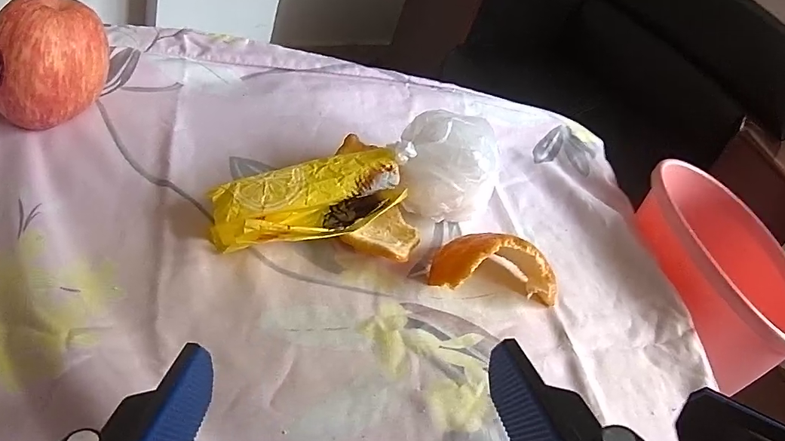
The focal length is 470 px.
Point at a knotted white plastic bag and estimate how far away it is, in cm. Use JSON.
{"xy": [446, 164], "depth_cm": 22.6}
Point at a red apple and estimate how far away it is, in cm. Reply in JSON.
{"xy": [48, 72], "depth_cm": 19.7}
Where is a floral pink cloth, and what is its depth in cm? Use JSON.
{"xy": [56, 320], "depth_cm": 15.3}
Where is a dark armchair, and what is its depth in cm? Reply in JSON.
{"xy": [622, 48], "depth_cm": 99.8}
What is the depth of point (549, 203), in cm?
31.4
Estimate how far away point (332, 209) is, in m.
0.215
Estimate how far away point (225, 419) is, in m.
0.153
